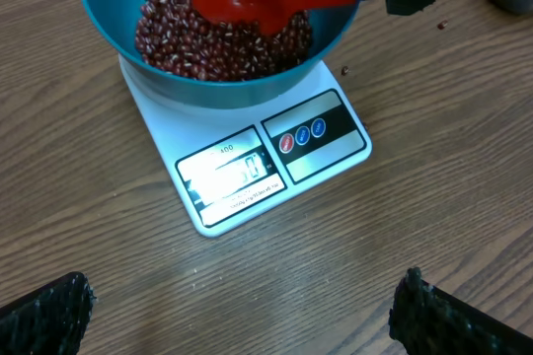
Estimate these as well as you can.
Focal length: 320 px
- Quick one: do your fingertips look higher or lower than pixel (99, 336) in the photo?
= Higher.
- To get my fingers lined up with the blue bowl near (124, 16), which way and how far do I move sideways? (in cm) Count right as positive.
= -8.8
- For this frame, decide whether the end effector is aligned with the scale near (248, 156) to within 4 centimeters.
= Yes.
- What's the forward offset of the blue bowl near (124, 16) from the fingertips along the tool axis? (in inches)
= 7.4
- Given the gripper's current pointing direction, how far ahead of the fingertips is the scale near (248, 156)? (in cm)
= 15.5
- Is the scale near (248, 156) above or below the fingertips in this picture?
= Above.
